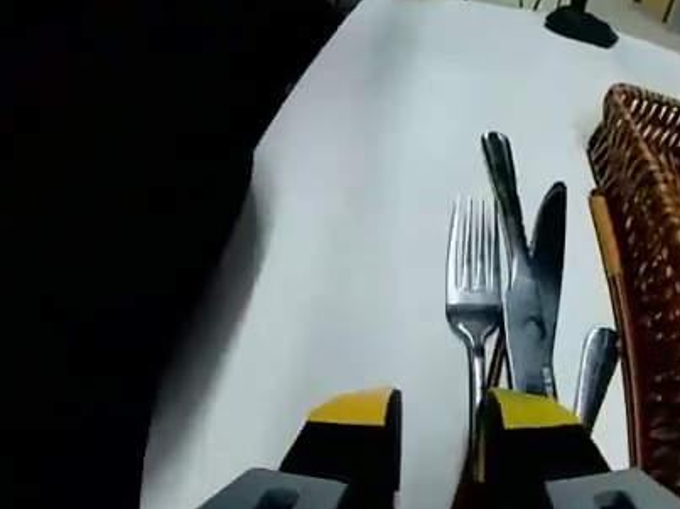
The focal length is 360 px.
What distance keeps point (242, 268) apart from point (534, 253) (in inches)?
6.01

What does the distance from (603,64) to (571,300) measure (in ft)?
1.06

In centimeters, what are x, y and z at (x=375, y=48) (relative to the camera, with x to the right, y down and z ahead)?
(2.5, -20.6, 31.6)

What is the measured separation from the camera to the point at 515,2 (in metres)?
2.43

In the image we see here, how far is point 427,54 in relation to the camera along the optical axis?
298 millimetres

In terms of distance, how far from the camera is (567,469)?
0.06 metres

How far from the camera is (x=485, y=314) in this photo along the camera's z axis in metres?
0.15

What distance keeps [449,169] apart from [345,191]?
6.5 cm

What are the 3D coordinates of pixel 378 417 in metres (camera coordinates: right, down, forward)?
(0.009, 0.048, 0.098)

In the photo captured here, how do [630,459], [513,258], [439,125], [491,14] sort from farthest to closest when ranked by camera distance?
[491,14] > [439,125] > [513,258] > [630,459]

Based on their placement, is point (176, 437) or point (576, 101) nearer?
point (176, 437)

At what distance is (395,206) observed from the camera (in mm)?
195

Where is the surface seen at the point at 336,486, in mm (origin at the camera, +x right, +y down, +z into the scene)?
(-4, 51, 68)

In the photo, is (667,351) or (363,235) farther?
(363,235)

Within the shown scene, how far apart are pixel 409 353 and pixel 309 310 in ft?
0.16

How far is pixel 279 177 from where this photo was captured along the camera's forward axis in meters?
0.22

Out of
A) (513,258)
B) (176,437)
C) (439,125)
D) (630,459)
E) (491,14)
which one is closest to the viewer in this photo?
(630,459)

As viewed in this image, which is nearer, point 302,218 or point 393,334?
point 393,334

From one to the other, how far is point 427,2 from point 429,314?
1.501 ft

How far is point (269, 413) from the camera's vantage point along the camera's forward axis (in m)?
0.14

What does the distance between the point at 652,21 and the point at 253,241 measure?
5.35m

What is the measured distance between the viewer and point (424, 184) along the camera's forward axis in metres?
0.20

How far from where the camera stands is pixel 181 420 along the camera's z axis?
14.5 cm
